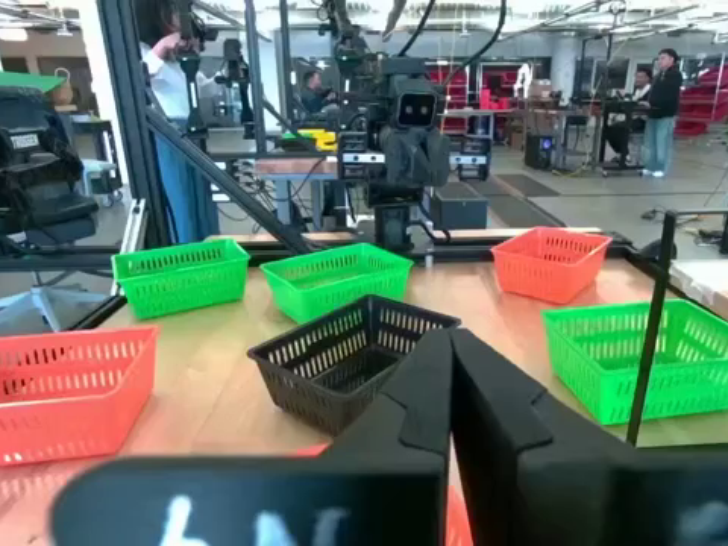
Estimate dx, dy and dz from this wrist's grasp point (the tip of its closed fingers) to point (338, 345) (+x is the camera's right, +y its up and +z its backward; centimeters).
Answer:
(-4.3, -5.1, -37.6)

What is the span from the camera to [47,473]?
36.3cm

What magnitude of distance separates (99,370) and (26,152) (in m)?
0.561

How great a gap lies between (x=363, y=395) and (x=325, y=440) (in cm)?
5.2

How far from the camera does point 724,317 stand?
0.811ft

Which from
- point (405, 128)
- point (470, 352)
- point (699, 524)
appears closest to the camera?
point (699, 524)

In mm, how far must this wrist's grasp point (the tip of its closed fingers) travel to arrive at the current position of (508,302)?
521

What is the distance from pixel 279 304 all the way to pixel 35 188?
1.672ft

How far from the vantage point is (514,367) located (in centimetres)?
8.2

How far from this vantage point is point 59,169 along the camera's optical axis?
2.925 feet

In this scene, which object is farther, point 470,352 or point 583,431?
point 470,352

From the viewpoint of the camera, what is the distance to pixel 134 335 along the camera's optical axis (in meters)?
0.457

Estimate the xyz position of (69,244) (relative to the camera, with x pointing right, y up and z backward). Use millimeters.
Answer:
(-506, 49, -890)

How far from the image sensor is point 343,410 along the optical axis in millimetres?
360

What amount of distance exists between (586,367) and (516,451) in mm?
362

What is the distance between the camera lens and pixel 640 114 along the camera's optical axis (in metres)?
4.226

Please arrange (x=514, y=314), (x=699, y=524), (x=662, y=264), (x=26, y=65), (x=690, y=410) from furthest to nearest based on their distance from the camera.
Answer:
(x=26, y=65)
(x=514, y=314)
(x=690, y=410)
(x=662, y=264)
(x=699, y=524)

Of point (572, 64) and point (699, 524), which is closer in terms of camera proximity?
point (699, 524)

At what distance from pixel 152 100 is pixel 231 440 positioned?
0.549 metres

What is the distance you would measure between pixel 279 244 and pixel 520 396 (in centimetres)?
78.4

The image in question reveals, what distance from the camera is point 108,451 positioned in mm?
380

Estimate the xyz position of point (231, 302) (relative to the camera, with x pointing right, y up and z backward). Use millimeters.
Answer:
(-167, -37, -642)

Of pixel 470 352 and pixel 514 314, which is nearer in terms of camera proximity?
pixel 470 352

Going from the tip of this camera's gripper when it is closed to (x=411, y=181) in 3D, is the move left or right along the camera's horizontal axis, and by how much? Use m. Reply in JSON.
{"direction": "right", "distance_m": 0.049}

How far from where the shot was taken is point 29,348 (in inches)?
17.76

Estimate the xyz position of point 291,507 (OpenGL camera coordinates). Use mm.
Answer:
(-5, -17, -36)

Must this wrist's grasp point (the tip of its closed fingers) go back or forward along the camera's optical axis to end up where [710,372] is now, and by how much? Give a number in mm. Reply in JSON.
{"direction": "forward", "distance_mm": 257}
